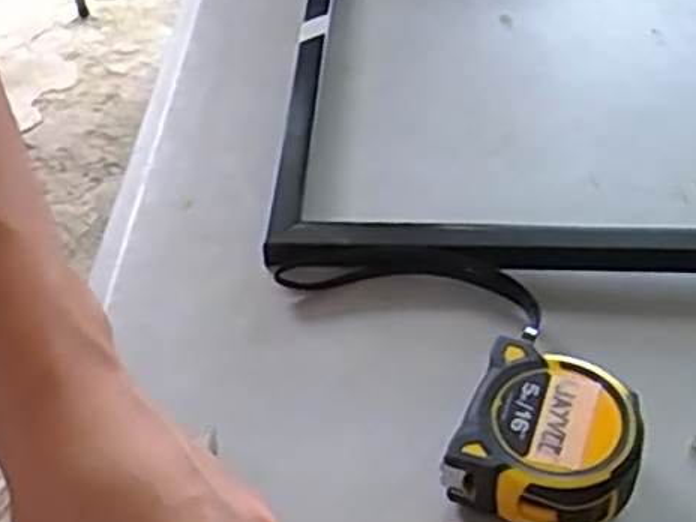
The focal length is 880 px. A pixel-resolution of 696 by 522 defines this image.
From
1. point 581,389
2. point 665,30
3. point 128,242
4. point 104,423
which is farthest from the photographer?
point 665,30

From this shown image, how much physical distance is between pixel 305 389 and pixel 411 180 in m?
0.140

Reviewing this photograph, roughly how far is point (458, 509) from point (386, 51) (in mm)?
334

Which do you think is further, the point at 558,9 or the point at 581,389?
the point at 558,9

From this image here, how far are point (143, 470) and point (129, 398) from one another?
0.099ft

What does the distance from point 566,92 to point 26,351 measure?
15.51 inches

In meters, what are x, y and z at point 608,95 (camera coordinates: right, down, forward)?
(0.158, -0.101, 0.549)

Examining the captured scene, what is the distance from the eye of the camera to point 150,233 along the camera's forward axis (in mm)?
479

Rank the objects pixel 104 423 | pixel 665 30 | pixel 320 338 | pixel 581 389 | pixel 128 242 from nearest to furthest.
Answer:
pixel 104 423
pixel 581 389
pixel 320 338
pixel 128 242
pixel 665 30

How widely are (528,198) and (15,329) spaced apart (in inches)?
11.56

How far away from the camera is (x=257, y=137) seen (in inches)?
20.43

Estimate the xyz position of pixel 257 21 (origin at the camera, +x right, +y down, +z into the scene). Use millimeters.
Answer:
(-63, -165, 603)

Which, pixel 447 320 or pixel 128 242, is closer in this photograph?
pixel 447 320

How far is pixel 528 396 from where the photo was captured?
35.1cm

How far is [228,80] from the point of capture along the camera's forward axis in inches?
22.35

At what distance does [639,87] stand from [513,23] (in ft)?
0.335

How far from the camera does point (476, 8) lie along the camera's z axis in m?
0.626

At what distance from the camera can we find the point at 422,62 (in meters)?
0.581

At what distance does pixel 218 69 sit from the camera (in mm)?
576

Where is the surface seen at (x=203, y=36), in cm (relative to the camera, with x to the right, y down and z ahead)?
(-10.1, -15.7, 60.9)

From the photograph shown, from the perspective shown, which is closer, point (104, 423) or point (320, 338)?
point (104, 423)

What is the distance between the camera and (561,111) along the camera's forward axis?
54.1 centimetres

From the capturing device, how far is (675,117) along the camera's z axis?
533mm
